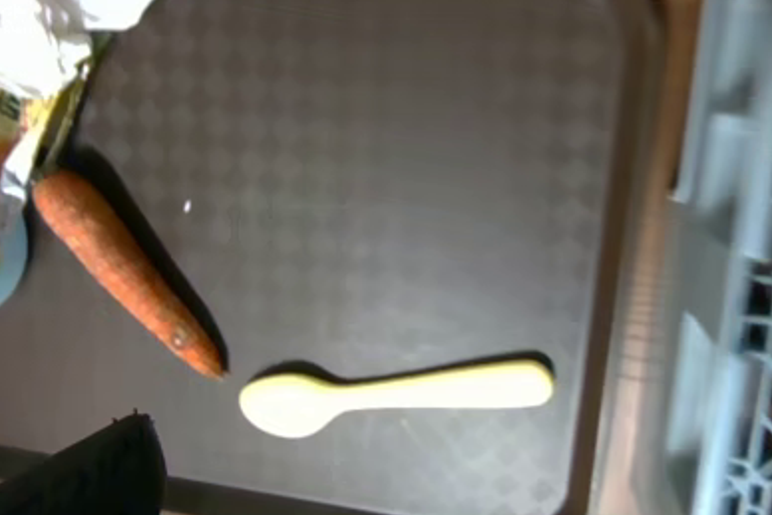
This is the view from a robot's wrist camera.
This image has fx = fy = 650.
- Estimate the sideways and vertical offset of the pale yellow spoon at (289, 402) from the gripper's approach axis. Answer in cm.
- left 9.1 centimetres, down 14.1 centimetres
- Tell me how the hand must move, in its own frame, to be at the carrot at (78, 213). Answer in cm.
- left 18.3 centimetres, down 4.5 centimetres, forward 20.2 centimetres
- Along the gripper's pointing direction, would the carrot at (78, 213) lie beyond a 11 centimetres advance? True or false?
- true
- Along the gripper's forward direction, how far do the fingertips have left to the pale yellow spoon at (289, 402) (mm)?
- around 186 millimetres
